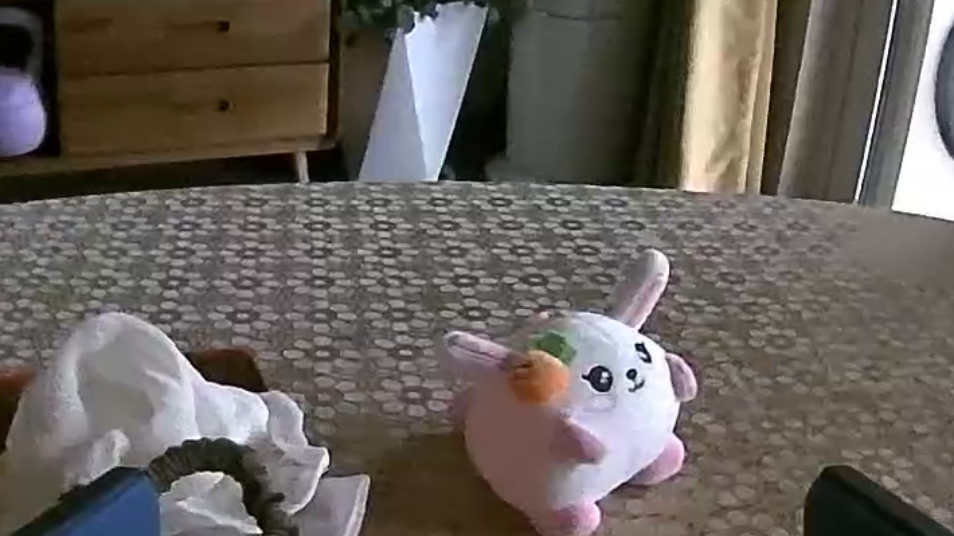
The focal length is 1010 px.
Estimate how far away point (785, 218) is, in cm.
84.4
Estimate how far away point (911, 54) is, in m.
1.851
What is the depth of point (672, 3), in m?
1.851
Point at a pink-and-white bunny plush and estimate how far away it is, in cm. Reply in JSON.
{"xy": [582, 417], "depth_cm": 43.2}
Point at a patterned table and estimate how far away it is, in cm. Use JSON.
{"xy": [831, 282], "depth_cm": 73.1}
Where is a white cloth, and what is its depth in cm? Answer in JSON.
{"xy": [145, 417], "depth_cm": 32.8}
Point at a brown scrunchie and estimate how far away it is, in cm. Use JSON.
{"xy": [239, 524], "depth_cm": 31.9}
